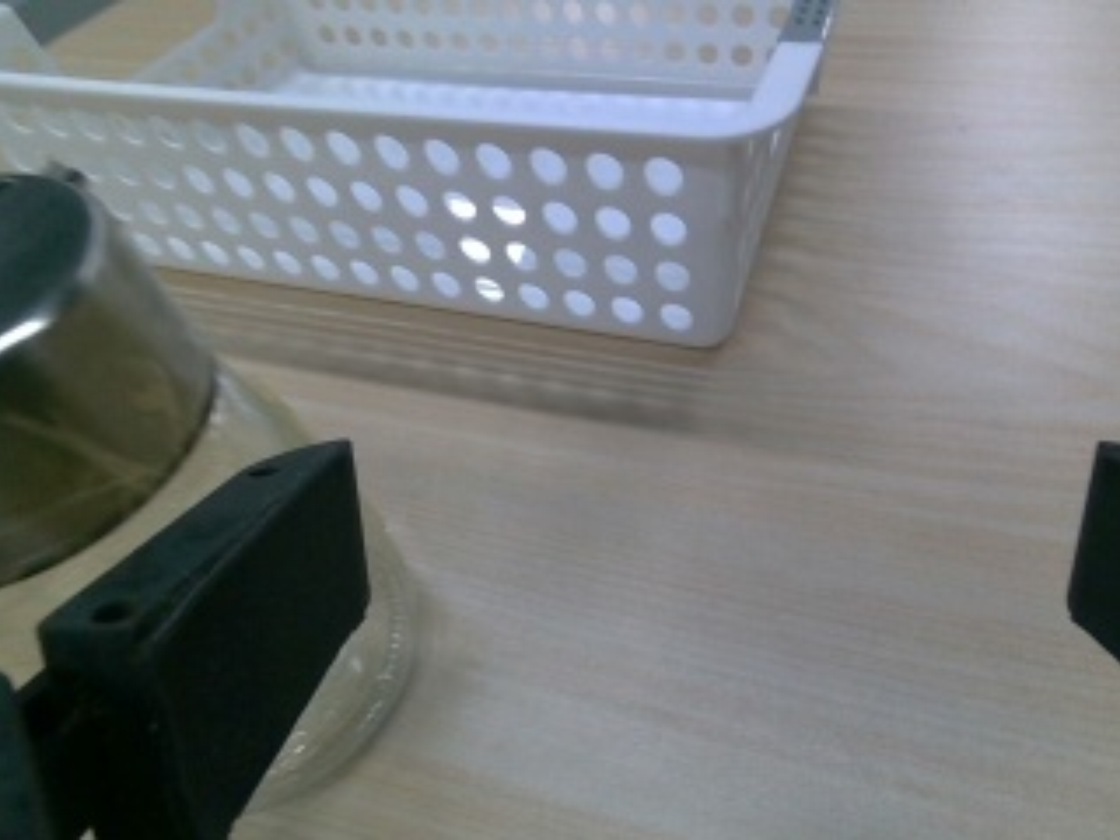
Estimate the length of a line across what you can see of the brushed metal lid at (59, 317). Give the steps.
Actual size ≈ 5.0 cm
Edges: (59, 180), (59, 561)
Size in pixels = 561 - 180 = 381 px
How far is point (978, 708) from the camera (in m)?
0.150
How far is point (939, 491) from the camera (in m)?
0.185
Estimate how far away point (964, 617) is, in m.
0.164
